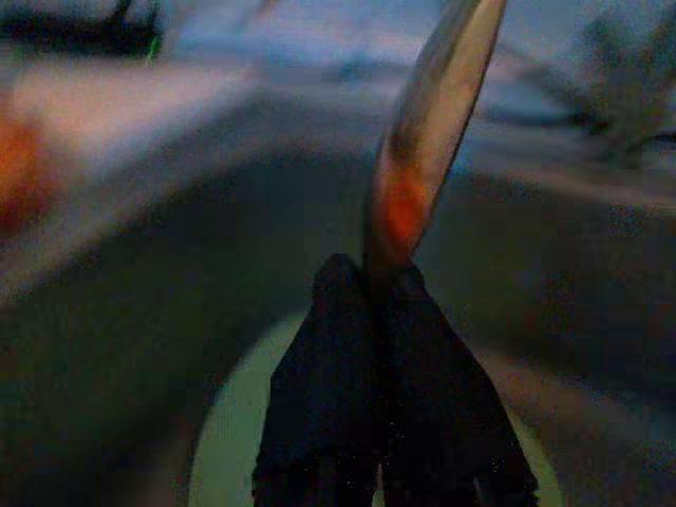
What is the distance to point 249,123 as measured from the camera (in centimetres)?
29.4

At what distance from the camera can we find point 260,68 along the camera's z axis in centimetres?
37.1

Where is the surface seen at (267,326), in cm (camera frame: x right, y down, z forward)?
(-5.4, 6.0, 32.9)

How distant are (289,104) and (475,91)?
26.8cm

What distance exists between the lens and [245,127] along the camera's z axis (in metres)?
0.288

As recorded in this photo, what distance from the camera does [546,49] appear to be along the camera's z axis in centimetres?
29.1

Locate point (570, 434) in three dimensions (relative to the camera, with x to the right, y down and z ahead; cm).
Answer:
(16.8, 13.3, 30.2)

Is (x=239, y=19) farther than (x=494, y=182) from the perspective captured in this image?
Yes

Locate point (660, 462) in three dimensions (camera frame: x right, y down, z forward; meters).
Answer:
(0.220, 0.145, 0.287)

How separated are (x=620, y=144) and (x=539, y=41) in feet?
0.308

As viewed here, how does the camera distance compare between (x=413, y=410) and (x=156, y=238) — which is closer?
(x=413, y=410)

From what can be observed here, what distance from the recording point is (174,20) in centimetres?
38.7

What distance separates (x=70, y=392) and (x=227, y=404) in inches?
4.69

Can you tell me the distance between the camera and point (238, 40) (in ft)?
1.232

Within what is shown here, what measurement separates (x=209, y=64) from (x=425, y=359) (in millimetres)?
387

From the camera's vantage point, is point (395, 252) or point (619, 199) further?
point (619, 199)

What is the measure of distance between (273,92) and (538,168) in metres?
0.205

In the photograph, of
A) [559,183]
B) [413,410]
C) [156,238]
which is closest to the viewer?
[413,410]

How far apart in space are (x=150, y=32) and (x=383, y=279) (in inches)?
16.10

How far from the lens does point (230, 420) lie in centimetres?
28.2

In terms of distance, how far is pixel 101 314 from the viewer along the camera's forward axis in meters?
0.196

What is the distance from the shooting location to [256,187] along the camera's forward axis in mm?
270

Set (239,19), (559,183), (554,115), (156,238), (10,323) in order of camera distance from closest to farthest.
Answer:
(10,323) → (156,238) → (559,183) → (554,115) → (239,19)
